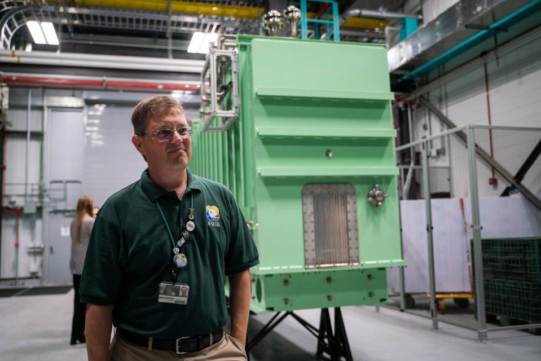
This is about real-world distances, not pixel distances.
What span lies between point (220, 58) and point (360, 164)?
1.93m

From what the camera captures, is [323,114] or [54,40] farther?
[54,40]

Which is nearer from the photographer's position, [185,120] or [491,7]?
[185,120]

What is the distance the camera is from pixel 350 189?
4.32 meters

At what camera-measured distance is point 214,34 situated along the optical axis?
10.2 metres

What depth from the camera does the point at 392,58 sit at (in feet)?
31.5

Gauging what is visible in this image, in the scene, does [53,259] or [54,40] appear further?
[53,259]

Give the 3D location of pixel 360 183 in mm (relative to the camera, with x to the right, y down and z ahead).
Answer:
(876, 30, 4359)

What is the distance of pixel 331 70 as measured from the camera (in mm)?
4348

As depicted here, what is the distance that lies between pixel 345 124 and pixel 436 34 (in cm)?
493

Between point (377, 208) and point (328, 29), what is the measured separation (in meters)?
6.85

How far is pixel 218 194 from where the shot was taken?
2.18 meters

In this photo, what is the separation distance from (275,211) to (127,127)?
10.5m

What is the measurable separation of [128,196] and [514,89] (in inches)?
321

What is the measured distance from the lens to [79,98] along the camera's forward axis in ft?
43.3

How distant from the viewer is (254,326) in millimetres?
7055

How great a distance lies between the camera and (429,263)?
22.5ft

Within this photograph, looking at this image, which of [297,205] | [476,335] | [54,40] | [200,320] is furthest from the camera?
[54,40]

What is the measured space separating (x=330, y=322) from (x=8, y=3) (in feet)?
31.1

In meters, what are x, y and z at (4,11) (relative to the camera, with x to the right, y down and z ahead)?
(-5.72, -3.63, 9.60)

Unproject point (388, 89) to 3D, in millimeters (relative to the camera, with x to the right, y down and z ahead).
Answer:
(1190, -915, 4484)

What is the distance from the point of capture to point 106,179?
13.1 metres

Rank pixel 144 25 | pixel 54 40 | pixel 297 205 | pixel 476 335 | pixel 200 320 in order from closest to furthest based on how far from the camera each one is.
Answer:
pixel 200 320 < pixel 297 205 < pixel 476 335 < pixel 54 40 < pixel 144 25
